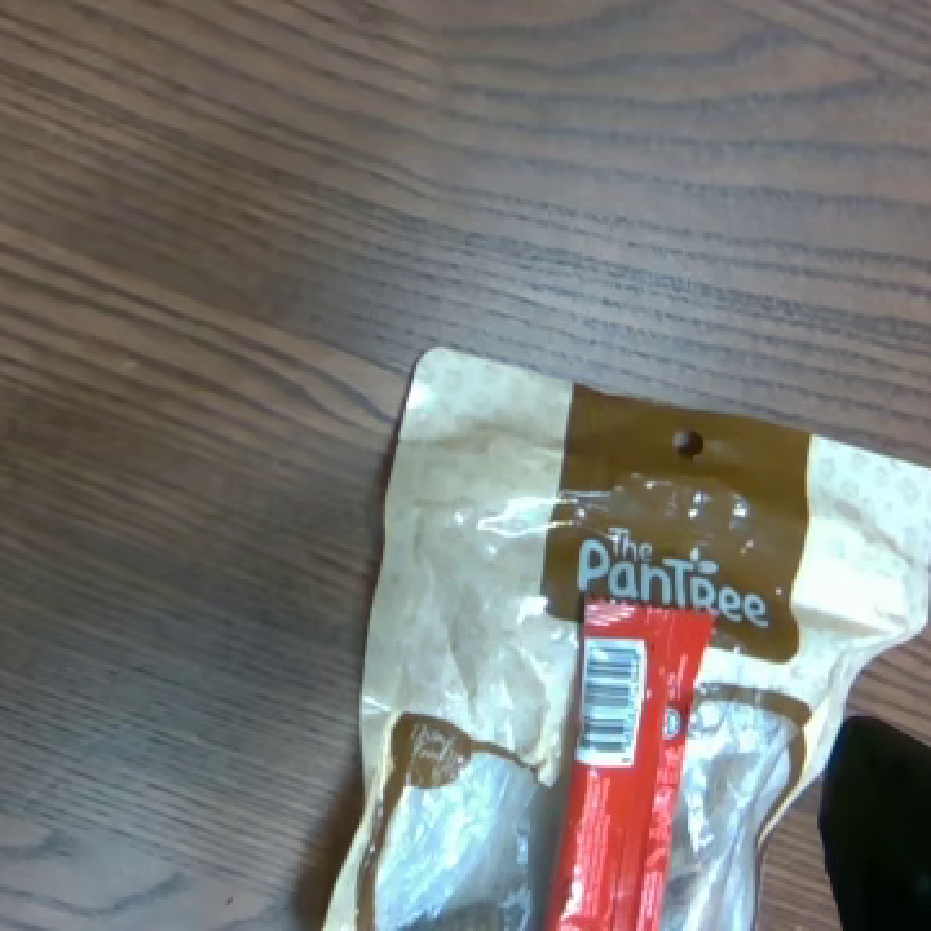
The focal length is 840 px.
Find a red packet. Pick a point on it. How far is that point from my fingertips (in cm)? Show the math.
Where the fingertips would meet: pixel (355, 764), depth ≈ 9.5 cm
Red packet: pixel (640, 642), depth ≈ 21.3 cm
Ahead = object depth − fingertip depth = 21.3 − 9.5 = 11.8 cm
Right of the fingertips ≈ 7.1 cm
Down from the fingertips ≈ 1.1 cm
Distance = √(ahead² + right² + down²) = √(11.8² + 7.1² + 1.1²) = 13.8 cm
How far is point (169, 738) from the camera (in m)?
0.24
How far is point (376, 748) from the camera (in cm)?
23.9
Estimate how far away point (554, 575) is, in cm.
21.8
